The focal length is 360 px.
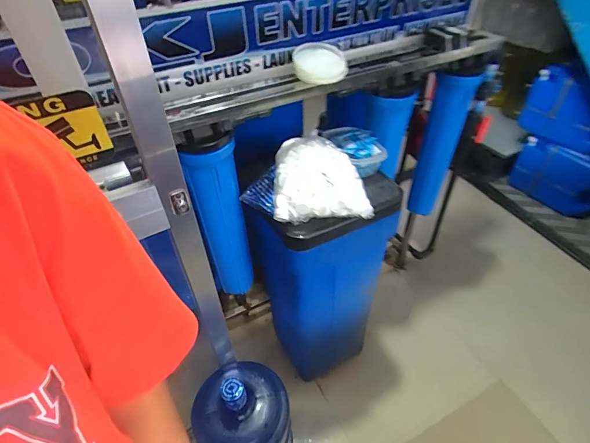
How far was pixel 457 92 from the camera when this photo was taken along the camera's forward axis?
0.979m

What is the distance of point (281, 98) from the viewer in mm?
752

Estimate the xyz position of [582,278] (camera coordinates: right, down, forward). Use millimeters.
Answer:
(1288, 253, 1598)

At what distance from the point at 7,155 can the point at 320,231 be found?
2.124 ft

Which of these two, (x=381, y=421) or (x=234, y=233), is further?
(x=381, y=421)

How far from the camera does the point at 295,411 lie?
126.0 cm

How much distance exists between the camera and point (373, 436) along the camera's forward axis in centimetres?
117.6

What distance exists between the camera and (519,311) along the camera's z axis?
1710 millimetres

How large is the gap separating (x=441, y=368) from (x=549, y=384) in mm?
544

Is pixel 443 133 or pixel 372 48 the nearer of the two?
pixel 372 48

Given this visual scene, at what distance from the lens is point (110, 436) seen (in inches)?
9.79

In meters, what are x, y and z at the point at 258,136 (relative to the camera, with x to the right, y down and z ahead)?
(-0.090, -0.208, 0.874)

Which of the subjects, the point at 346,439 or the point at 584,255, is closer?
the point at 346,439

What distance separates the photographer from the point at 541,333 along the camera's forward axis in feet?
5.323

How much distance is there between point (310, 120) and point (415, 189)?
530mm

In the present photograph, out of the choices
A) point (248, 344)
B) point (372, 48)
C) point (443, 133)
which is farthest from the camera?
point (248, 344)

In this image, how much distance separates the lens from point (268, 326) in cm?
147.6

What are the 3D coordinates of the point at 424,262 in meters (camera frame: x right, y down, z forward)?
(0.595, 0.190, 1.640)

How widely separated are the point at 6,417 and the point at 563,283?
6.587 feet

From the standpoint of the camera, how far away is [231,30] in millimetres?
727

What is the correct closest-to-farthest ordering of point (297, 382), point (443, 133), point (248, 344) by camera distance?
point (443, 133), point (297, 382), point (248, 344)

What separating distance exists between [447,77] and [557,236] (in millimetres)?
1284

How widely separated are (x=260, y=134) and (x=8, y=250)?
0.738 m
